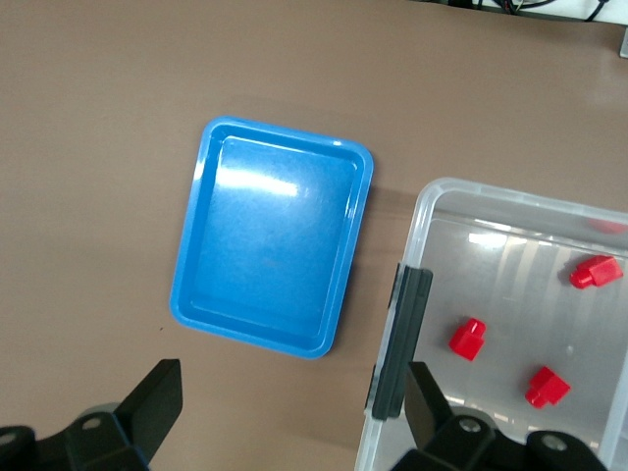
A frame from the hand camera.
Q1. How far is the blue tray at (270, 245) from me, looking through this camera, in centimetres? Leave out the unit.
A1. 60.2

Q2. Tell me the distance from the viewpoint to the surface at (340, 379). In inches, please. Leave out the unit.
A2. 23.8

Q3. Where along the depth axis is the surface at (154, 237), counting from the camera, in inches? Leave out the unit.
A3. 24.5

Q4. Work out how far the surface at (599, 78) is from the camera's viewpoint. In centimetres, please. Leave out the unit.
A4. 54.2

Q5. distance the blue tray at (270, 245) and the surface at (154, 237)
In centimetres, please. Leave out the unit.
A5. 19.4

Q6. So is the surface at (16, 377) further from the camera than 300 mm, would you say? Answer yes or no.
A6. yes

